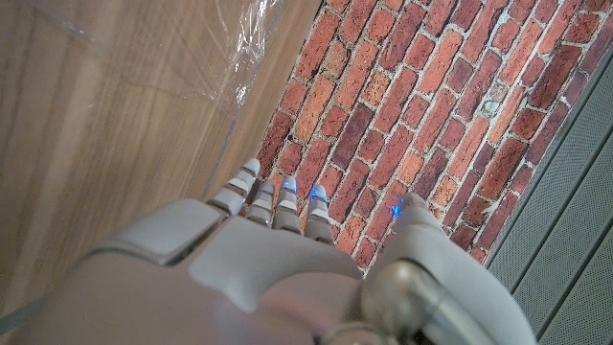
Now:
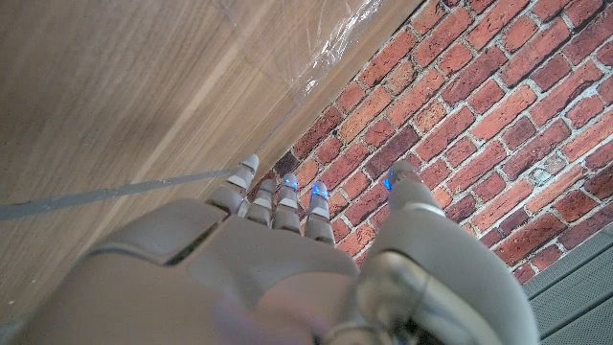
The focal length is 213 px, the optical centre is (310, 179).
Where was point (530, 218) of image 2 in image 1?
[495, 149]
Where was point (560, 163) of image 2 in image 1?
[503, 89]
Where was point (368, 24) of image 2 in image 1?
[283, 9]
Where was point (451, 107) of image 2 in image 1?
[392, 72]
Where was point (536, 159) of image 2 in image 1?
[482, 93]
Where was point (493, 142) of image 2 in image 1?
[441, 91]
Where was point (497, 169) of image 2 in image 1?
[453, 115]
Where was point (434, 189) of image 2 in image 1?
[404, 156]
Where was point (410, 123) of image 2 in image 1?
[360, 101]
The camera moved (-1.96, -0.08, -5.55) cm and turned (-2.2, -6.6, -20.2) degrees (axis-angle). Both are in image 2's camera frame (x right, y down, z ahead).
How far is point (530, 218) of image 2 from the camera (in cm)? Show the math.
Same point in image 1: (495, 149)
Lens distortion: small
Without the rotation = (495, 149) rotated by (2.2, 6.6, 20.2) degrees = (543, 215)
Shift in x = 543 - 530 = 13 px
Pixels from centre = 543 - 310 = 233 px
Depth = (focal length · move right - pixels from centre · move ahead) / shift = (213 · (-1.96) - 233 · (-5.55)) / 13 = (-417.48 - (-1293.15)) / 13 = 875.67 / 13 = 67.4 cm
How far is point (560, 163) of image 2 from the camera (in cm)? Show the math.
Same point in image 1: (503, 89)
Lens distortion: small, but non-square pixels can throw off triangulation
Depth by eye ≈ 62.4 cm
